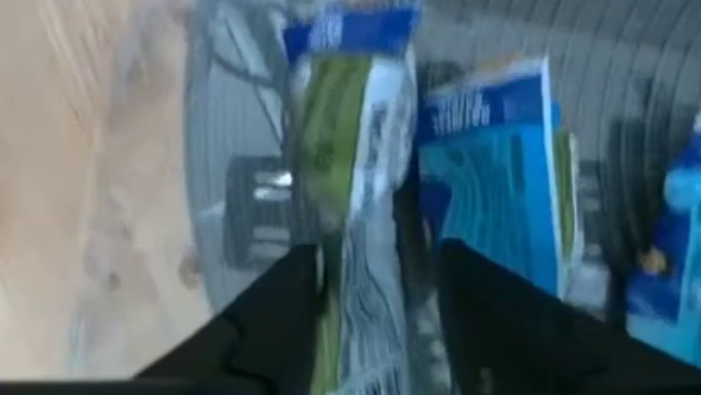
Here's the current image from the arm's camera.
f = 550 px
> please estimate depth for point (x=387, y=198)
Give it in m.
0.109
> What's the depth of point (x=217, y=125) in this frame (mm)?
143
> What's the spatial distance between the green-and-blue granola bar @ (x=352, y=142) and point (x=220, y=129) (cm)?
5.1
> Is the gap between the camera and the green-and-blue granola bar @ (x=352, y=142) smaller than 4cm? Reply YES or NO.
NO
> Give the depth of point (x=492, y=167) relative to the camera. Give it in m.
0.110
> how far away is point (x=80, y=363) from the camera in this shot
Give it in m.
0.160
